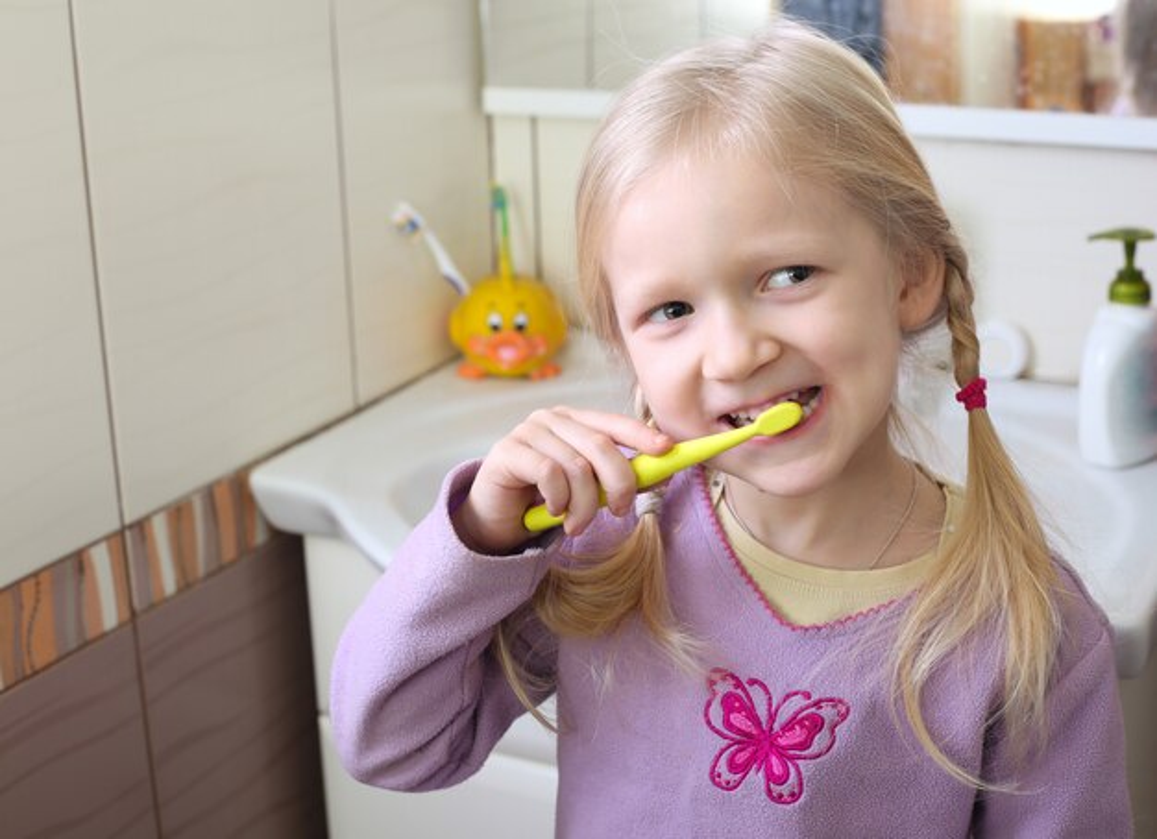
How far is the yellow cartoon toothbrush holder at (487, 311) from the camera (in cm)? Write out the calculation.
Endpoints: (403, 201), (481, 378)
True size: about 18.0 cm
Size in pixels = sqrt((481 - 403)^2 + (378 - 201)^2) = 193 px
Focal length: about 1640 px
Depth = focal length * true size / size in pixels = 1640 * 18.0 / 193 = 153.0 cm
